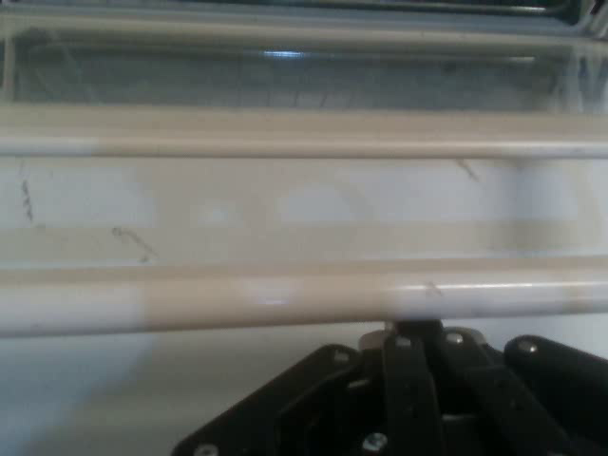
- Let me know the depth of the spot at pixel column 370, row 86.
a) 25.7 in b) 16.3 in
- b) 16.3 in
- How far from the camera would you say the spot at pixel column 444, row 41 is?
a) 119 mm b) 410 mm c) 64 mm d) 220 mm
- b) 410 mm
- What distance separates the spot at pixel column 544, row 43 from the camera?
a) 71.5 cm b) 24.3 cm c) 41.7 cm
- c) 41.7 cm
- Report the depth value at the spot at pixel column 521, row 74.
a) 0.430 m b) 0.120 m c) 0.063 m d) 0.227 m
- a) 0.430 m
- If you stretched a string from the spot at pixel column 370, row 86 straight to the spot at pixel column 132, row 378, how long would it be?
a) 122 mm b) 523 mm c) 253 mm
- c) 253 mm
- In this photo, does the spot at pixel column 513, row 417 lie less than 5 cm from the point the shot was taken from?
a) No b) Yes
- a) No
